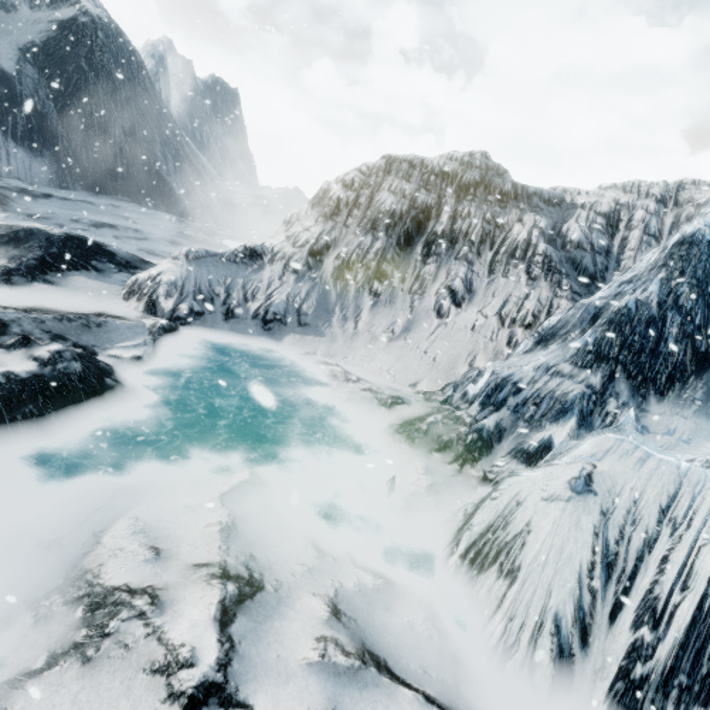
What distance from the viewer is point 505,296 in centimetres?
1007

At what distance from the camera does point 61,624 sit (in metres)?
2.83

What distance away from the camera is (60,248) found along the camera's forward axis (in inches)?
379

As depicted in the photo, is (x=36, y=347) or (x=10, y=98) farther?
(x=10, y=98)

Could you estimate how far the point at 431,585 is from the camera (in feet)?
13.6

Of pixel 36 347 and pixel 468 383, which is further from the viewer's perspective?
pixel 468 383

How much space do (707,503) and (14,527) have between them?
18.0 feet

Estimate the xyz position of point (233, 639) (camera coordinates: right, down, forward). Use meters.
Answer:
(-0.71, 1.63, 2.79)

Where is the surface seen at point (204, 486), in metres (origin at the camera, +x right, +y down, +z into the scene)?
(-1.42, 1.21, 4.40)

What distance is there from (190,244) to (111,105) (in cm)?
1444

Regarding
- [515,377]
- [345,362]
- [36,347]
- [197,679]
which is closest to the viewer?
[197,679]

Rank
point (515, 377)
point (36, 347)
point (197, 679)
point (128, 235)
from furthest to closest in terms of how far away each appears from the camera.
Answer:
point (128, 235) > point (515, 377) > point (36, 347) > point (197, 679)

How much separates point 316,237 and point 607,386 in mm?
7106

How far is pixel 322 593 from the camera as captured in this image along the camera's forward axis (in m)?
3.46

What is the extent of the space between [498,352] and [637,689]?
21.3 ft

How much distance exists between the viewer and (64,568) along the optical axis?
323cm

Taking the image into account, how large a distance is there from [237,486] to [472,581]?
2.29 m

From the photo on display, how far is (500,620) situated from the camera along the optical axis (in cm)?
375

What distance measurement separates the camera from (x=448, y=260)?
1077cm

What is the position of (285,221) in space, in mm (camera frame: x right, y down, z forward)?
(-1926, -3740, 12270)

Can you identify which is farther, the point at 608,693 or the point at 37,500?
the point at 37,500

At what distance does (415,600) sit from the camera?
12.6ft

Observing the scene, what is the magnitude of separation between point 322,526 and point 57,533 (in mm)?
2155
